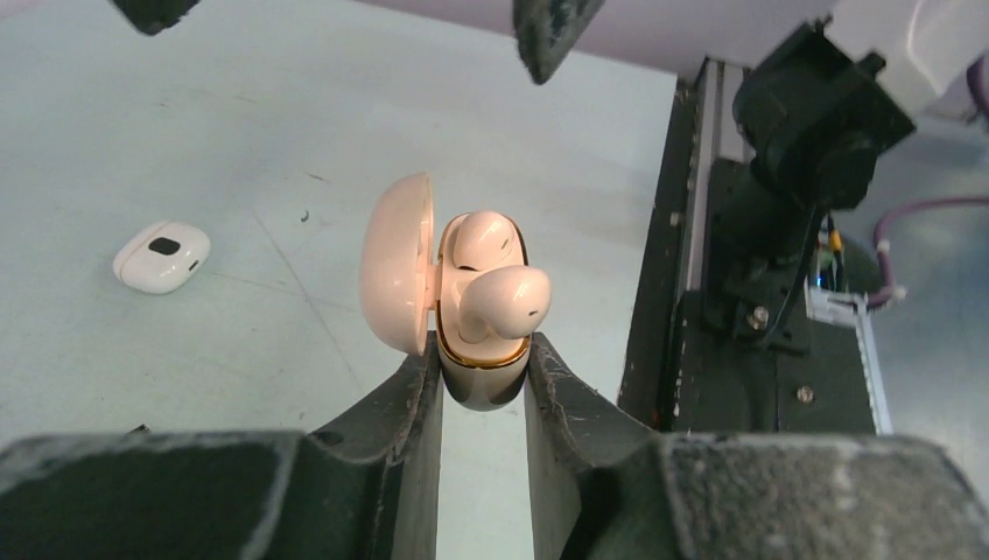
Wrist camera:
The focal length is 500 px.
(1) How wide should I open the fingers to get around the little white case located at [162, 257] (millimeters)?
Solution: About 52 mm
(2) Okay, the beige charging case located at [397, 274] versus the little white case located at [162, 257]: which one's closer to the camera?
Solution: The beige charging case
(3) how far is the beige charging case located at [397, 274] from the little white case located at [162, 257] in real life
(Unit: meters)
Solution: About 0.284 m
